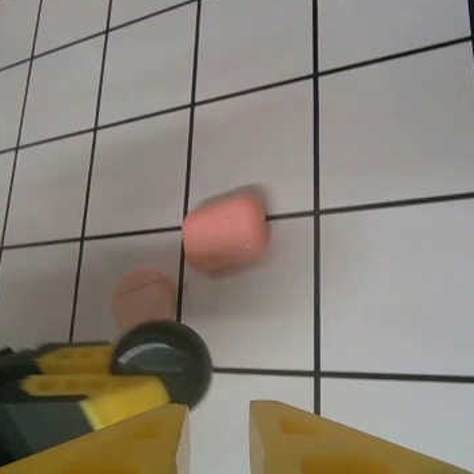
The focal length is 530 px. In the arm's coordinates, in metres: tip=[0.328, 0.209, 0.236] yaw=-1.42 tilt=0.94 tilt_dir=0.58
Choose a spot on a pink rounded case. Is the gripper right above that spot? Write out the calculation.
Pink rounded case: pixel (224, 232)
Where the gripper would land: (431, 428)
Error right in the picture ≈ -0.105 m
Error up in the picture ≈ 0.123 m
Picture right, in the arm's axes = (cos(yaw), sin(yaw)) = (cos(-1.42), sin(-1.42)) = (0.150, -0.989)
Picture up, in the arm's axes = (-sin(yaw), cos(yaw)) = (0.989, 0.150)
Move = error right × picture right + error up × picture up = -0.105 × (0.150, -0.989) + 0.123 × (0.989, 0.150) = (0.106, 0.122) m
Goal = tip + move = (0.328, 0.209) + (0.106, 0.122) = (0.434, 0.331) m
Distance to move = √(0.106² + 0.122²) = 0.162 m
Lined up (within 0.02 m)? 0.162 ≥ 0.02, so no
